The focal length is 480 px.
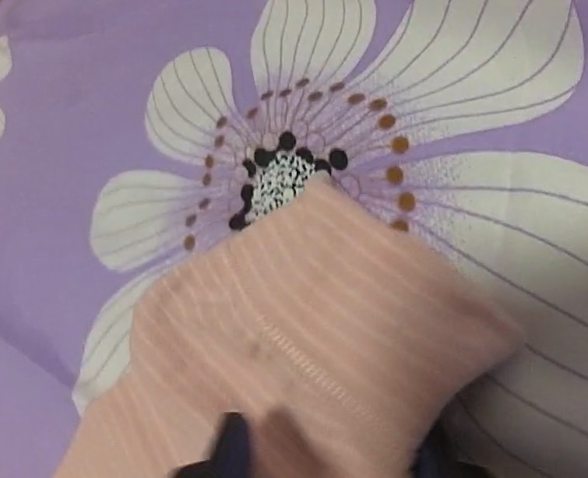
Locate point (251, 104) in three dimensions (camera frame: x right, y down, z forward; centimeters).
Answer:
(-1.8, -5.6, 19.5)

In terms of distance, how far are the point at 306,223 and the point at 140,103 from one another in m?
0.168

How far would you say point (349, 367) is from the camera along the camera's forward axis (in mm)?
107

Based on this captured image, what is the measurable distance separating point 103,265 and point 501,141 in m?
0.175

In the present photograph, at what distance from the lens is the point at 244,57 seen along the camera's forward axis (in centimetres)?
21.6

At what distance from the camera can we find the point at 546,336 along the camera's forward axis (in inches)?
3.84

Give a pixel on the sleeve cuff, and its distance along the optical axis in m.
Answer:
(299, 315), 0.121 m

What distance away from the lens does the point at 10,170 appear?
13.02 inches

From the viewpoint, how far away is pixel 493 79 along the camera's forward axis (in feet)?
0.424

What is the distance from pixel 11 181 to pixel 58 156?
65 millimetres

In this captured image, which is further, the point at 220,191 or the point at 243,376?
the point at 220,191

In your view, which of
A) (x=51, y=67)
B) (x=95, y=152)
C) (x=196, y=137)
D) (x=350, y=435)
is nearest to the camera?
(x=350, y=435)

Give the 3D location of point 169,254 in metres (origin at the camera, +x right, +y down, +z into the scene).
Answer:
(-0.049, 0.006, 0.185)

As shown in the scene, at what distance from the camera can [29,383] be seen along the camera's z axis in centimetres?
21.1

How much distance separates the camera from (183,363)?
13.2 cm

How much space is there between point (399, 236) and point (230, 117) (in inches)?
4.27

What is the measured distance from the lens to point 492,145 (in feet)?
0.402

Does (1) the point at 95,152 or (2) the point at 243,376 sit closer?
(2) the point at 243,376
